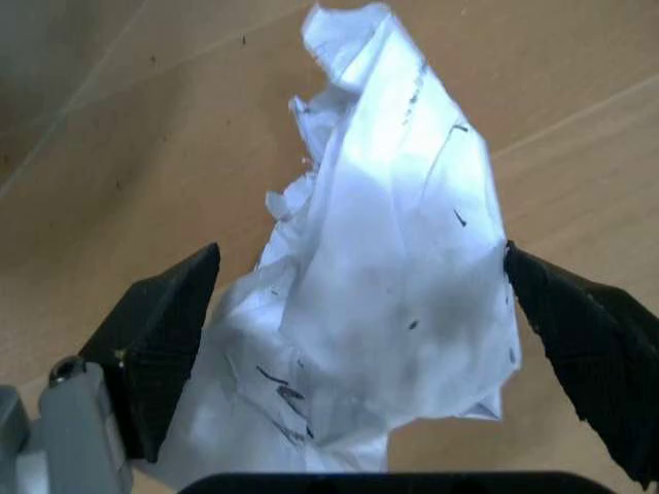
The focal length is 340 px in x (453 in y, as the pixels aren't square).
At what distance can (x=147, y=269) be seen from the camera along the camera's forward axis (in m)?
0.173

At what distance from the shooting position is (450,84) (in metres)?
0.187
